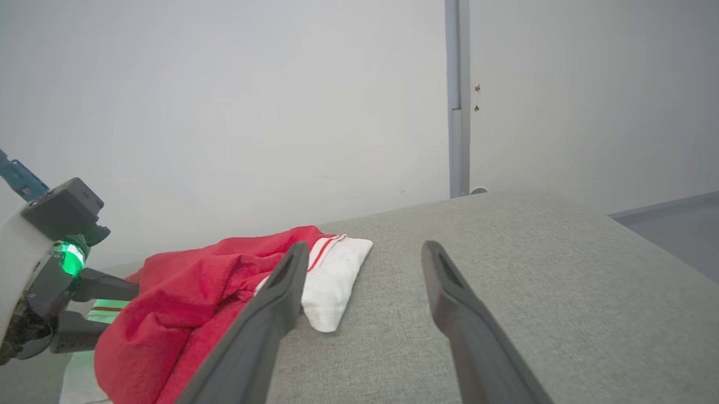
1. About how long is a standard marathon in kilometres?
About 42 kilometres
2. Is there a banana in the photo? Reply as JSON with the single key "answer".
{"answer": "no"}
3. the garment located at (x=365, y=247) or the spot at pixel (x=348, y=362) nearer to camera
The spot at pixel (x=348, y=362).
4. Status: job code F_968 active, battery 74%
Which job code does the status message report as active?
The active job code is F_968.
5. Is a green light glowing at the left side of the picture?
Yes, a green light is glowing on the left.
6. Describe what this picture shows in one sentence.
Dark gripper fingers reach over a grey surface where a crumpled red and white cloth lies, with another robotic gripper at the left and pale walls behind.
